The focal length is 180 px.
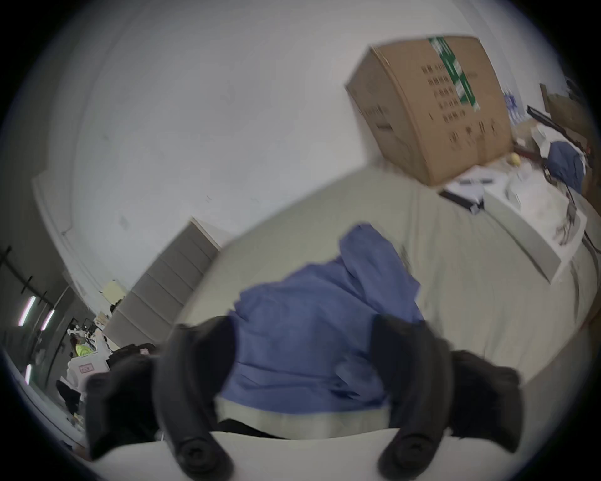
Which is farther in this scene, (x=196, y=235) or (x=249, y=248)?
(x=196, y=235)

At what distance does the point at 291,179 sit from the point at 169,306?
1173 millimetres

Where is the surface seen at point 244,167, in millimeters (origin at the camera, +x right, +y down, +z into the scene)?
(-383, -504, 1125)

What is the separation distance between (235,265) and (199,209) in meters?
0.745

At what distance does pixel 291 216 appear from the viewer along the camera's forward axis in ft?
3.350

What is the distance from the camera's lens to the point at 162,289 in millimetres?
904

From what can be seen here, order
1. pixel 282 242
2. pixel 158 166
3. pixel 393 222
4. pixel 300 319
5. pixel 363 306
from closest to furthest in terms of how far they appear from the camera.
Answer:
pixel 363 306
pixel 300 319
pixel 393 222
pixel 282 242
pixel 158 166

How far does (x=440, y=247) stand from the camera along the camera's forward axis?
33.4cm

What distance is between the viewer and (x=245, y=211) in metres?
1.323

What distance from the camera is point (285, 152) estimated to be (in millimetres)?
1048

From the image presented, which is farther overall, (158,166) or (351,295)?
(158,166)

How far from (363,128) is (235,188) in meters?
0.971

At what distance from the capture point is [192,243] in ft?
4.185

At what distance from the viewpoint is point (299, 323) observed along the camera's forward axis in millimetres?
415

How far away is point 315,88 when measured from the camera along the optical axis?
0.795 m

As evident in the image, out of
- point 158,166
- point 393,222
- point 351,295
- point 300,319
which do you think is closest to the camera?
point 351,295

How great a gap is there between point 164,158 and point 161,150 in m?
0.079

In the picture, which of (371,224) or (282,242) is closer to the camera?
(371,224)

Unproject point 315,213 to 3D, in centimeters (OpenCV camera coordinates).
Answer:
(7.6, -13.3, 86.5)

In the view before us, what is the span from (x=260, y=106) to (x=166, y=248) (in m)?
1.152

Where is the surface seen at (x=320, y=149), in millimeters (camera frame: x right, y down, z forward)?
(124, -574, 1019)

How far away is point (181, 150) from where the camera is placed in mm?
1053

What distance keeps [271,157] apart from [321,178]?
1.163 feet
